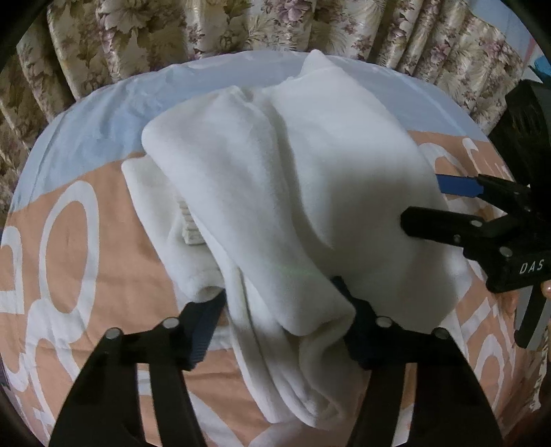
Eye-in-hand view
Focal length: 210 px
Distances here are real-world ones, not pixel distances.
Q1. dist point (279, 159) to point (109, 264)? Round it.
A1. About 14 cm, straight-line.

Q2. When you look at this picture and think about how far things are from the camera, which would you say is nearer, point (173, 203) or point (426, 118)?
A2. Point (173, 203) is closest.

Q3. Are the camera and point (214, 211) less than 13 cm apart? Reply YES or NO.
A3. YES

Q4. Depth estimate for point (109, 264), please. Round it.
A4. 12 cm.

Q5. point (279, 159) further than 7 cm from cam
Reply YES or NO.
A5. YES

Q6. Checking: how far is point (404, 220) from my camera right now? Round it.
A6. Point (404, 220) sits about 11 cm away.

